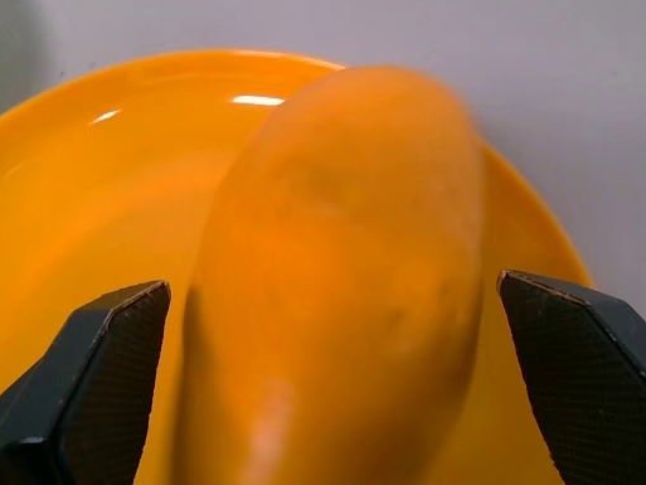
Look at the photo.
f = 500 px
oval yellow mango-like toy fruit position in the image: [334, 301]
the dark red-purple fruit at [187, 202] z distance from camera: No dark red-purple fruit in view.
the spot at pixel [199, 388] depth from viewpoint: 3 in.
